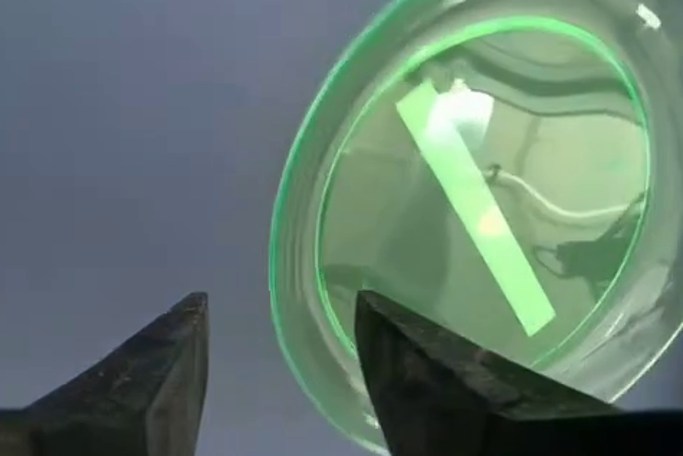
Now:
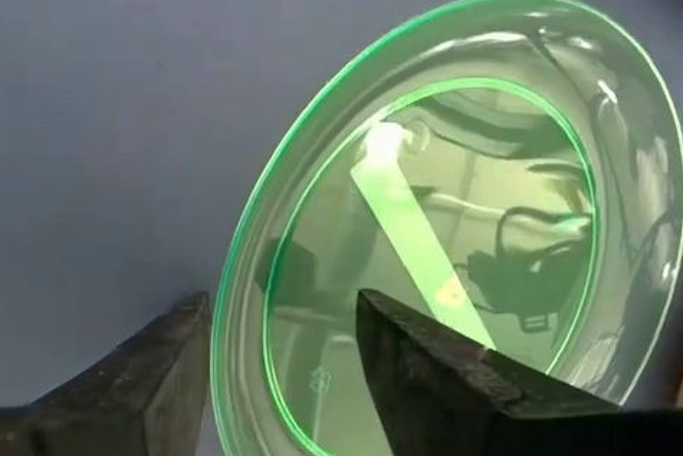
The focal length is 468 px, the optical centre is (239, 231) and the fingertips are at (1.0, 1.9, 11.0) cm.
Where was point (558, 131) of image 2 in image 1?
[607, 73]
